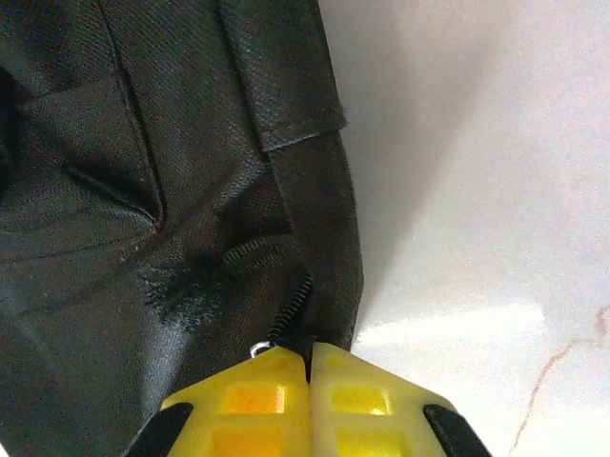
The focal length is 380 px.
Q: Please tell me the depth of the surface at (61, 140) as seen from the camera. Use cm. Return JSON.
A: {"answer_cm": 15.5}
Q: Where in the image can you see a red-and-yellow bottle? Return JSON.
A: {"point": null}
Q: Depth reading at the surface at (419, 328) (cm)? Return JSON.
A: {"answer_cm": 16.0}
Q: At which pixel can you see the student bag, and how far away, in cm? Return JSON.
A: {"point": [143, 171], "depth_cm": 15.2}
